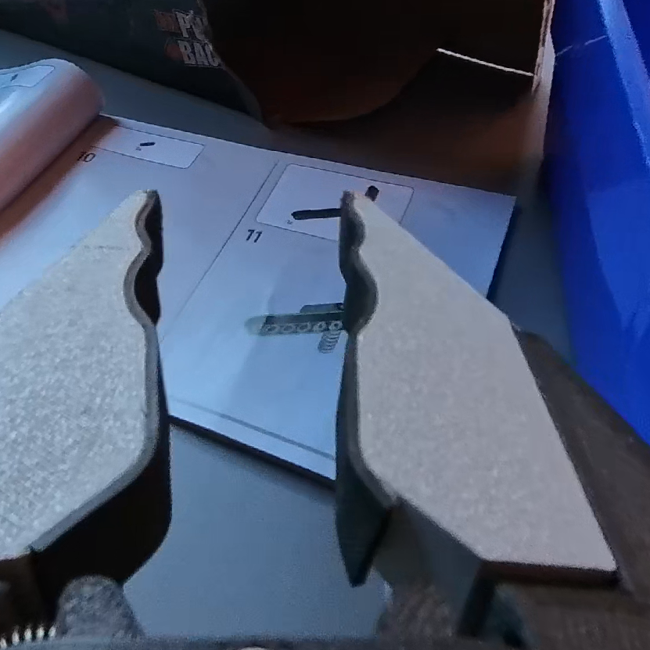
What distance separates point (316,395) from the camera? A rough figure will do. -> ~0.20 m
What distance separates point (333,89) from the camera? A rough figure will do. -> ~0.28 m
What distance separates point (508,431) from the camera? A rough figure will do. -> ~0.08 m
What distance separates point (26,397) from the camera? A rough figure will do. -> ~0.08 m
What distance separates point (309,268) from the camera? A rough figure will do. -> ~0.23 m
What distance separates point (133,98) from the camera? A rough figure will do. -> ~0.30 m
